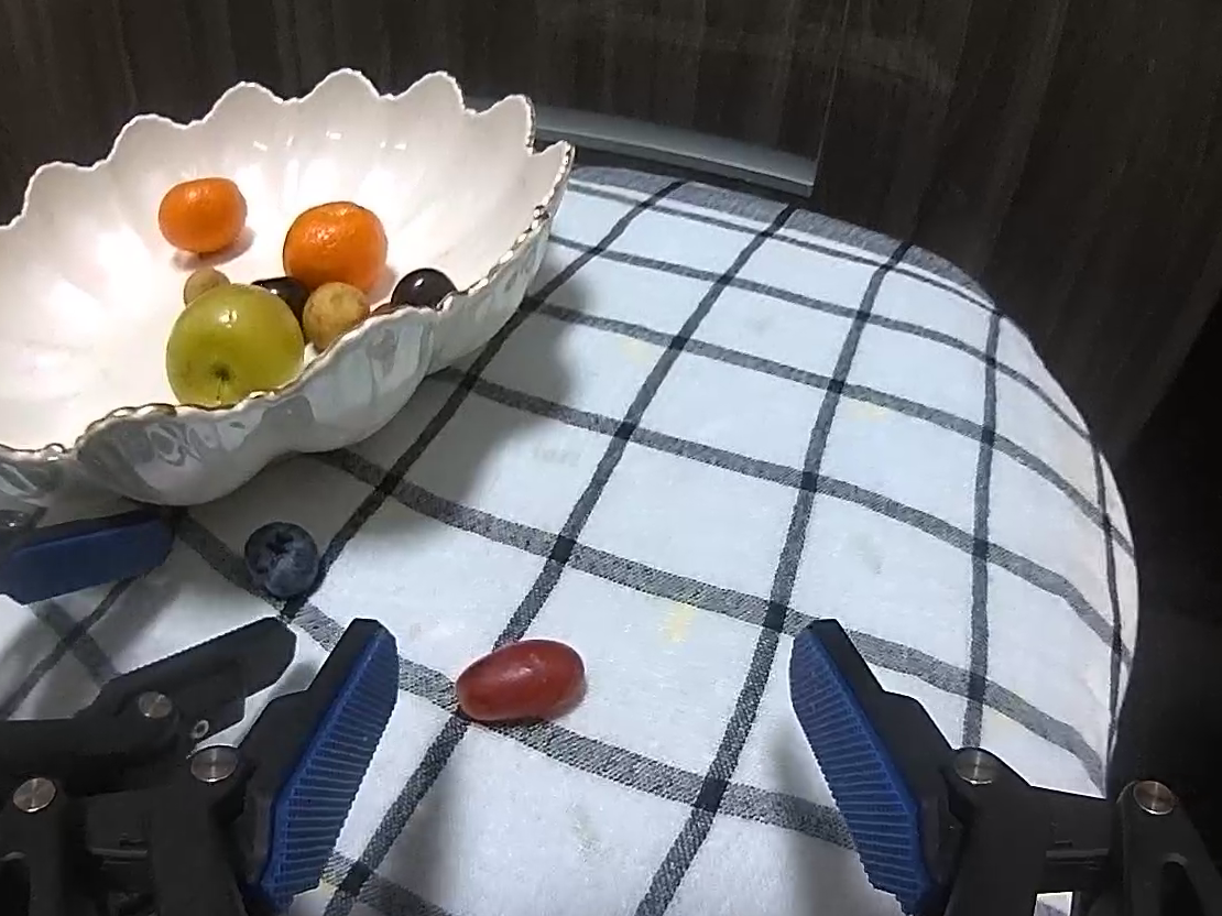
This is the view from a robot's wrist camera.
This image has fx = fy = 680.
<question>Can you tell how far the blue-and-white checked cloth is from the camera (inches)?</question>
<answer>8.3</answer>
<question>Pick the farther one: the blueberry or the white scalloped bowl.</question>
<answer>white scalloped bowl</answer>
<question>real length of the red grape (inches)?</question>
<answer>1.2</answer>
